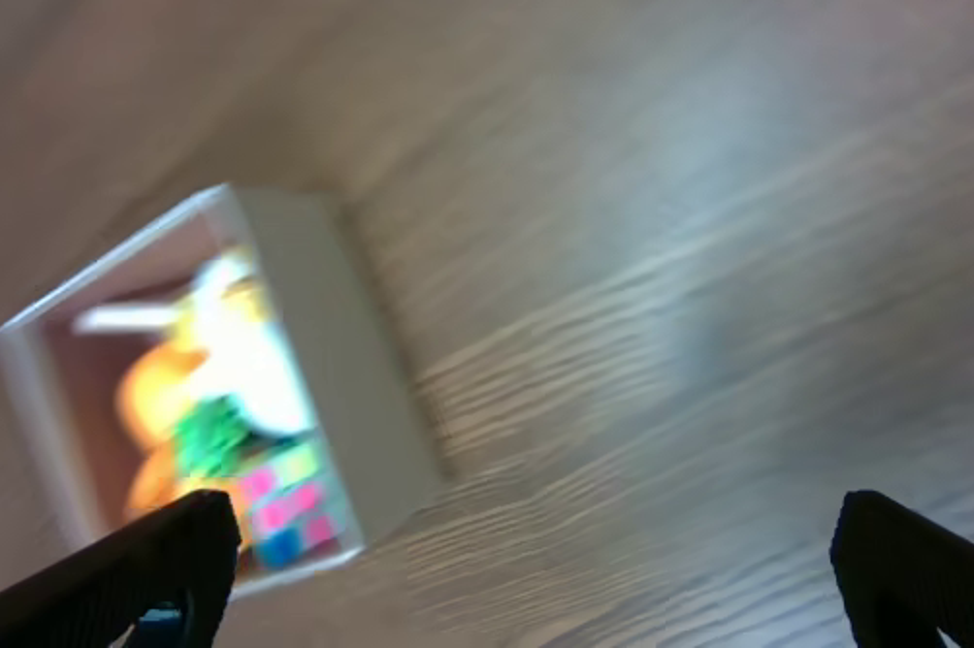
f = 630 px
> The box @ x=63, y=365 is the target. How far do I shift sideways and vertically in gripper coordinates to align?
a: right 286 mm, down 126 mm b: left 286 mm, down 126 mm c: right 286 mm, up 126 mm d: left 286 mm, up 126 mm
b
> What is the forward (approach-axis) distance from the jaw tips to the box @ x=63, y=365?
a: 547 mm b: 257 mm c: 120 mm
b
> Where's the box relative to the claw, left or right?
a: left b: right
a
